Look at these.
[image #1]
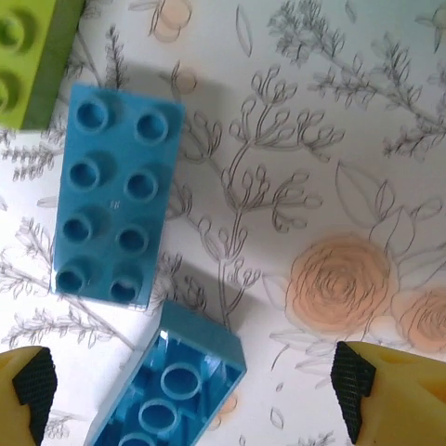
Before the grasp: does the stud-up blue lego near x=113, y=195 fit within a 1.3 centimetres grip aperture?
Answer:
No.
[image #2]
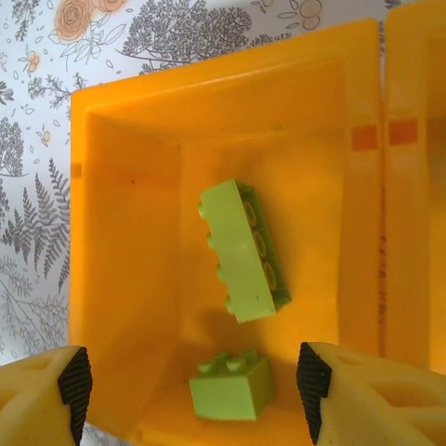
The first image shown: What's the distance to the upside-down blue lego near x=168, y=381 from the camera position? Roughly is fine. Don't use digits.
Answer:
Twelve centimetres.
